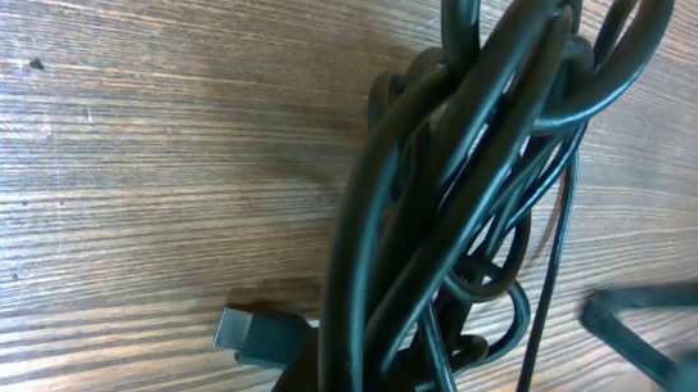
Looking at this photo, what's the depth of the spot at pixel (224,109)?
5.2 inches
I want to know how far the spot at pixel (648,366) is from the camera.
6.4 inches
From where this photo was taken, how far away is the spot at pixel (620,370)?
14.7 inches
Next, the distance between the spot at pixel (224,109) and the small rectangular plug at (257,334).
3.1 inches
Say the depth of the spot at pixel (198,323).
5.9 inches
